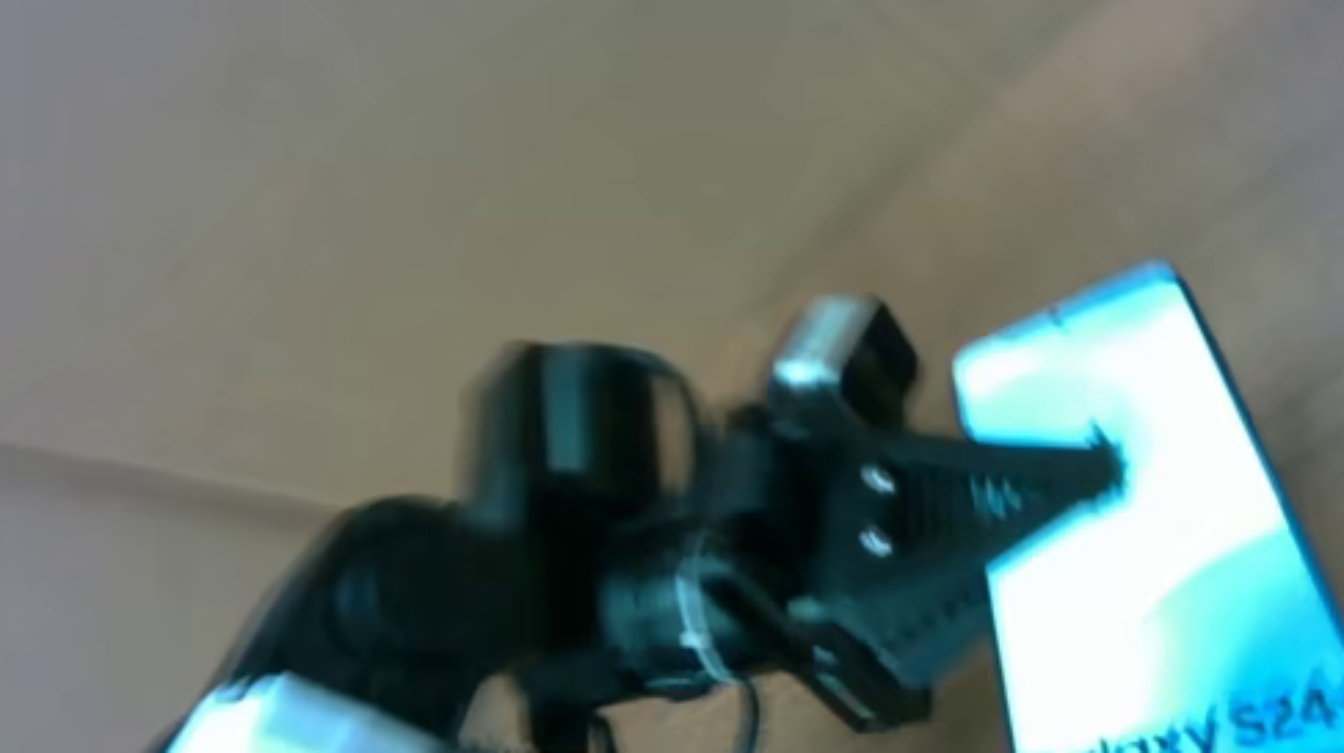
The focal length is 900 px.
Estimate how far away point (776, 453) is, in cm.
26.2
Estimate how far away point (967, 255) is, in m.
0.525
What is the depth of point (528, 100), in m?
0.500
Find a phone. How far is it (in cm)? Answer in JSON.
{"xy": [1188, 682], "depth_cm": 19.5}
